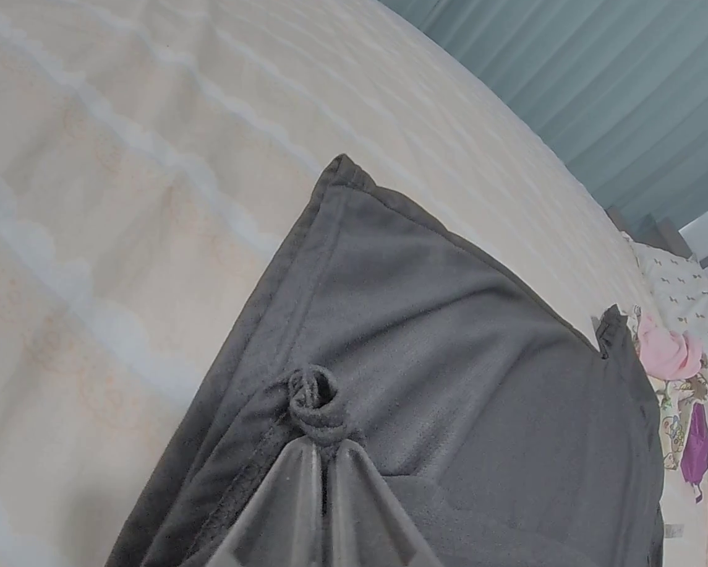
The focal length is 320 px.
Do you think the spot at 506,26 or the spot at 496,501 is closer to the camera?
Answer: the spot at 496,501
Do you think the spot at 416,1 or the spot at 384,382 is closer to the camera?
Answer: the spot at 384,382
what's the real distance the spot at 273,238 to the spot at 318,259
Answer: 2.4 cm
